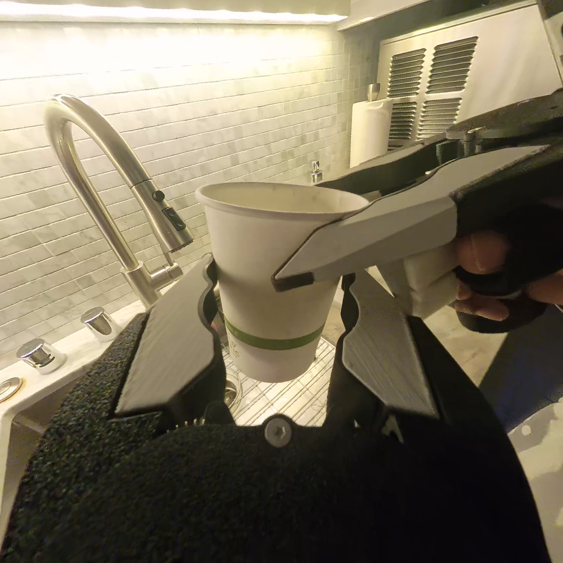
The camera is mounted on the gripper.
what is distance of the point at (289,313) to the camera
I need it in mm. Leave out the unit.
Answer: 119
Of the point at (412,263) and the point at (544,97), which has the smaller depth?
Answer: point at (412,263)
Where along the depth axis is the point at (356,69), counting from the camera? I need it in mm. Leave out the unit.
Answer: 737
